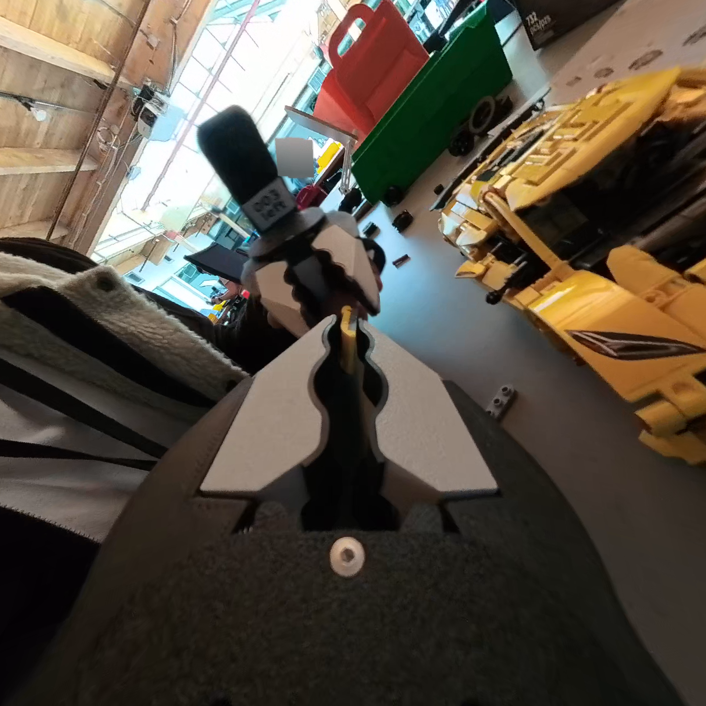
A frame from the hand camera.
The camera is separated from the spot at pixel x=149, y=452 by 0.266 meters.
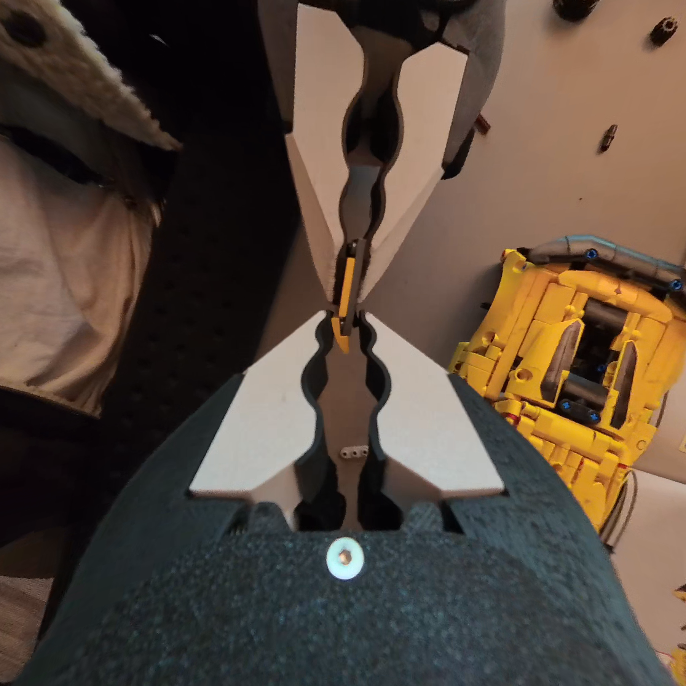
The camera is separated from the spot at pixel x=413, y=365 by 0.098 meters.
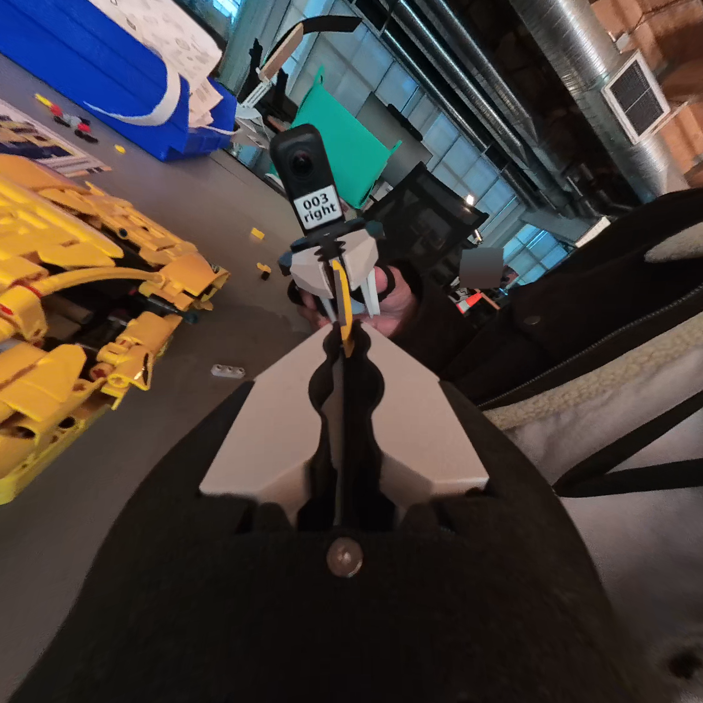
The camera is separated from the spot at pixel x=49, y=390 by 0.099 meters.
